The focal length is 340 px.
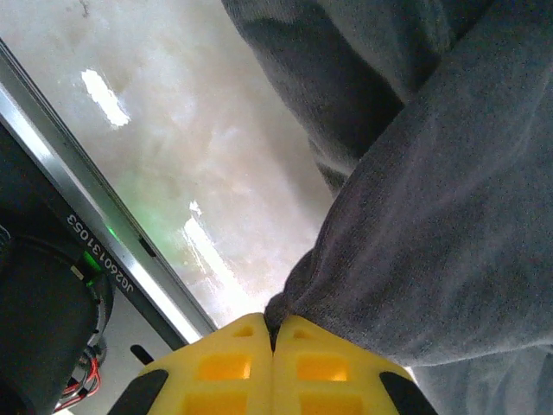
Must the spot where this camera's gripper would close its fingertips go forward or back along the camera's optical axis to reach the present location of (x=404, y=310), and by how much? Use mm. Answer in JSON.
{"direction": "forward", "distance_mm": 22}

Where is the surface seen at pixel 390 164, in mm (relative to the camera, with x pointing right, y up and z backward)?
(37, 14, -106)

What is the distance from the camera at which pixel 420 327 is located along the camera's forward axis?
0.12 m

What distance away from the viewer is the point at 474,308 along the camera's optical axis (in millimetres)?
126

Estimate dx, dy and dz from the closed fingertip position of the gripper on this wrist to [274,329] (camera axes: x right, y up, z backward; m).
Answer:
(0.000, 0.005, 0.012)

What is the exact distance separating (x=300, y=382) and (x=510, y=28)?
0.407ft

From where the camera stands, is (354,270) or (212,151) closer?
(354,270)

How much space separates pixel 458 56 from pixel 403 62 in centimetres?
1.8

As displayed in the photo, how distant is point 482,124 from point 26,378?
163 millimetres

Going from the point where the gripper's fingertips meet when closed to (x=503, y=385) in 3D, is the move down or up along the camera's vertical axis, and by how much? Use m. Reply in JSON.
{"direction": "down", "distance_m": 0.070}

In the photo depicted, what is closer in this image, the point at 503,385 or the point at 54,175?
the point at 54,175

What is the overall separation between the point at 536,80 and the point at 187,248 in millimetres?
147

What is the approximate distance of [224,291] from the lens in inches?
6.60

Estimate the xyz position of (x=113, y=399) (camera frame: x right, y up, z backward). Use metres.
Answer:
(-0.086, -0.103, -0.184)

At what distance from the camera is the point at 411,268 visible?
11.9 centimetres

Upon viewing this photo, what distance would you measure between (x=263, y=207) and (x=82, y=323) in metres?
0.09

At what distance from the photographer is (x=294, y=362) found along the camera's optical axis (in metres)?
0.07

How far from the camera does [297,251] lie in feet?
0.53

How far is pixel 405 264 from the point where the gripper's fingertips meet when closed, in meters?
0.06

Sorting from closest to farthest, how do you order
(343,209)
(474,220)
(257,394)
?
(257,394) < (343,209) < (474,220)

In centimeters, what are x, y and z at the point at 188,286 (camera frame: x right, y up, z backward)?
(-4.0, -3.7, -16.5)

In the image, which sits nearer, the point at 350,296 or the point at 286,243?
the point at 350,296

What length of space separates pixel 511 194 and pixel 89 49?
6.56 inches

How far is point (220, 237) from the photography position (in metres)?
0.15

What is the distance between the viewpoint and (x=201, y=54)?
4.91 inches

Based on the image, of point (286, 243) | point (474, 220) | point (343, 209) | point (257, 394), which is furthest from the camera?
point (286, 243)

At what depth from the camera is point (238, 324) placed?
0.273 ft
